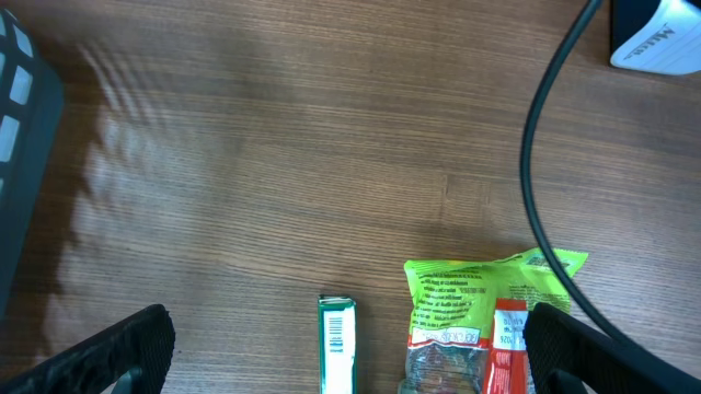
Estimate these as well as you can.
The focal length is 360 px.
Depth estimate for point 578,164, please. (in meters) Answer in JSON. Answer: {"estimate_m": 0.300}
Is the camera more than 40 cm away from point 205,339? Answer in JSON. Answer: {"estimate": false}
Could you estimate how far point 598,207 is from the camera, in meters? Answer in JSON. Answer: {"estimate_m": 0.297}
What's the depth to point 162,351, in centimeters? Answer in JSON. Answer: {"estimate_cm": 9.0}
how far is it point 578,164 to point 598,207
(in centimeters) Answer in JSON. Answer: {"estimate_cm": 3.9}
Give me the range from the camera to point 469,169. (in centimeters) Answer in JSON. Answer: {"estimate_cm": 29.0}
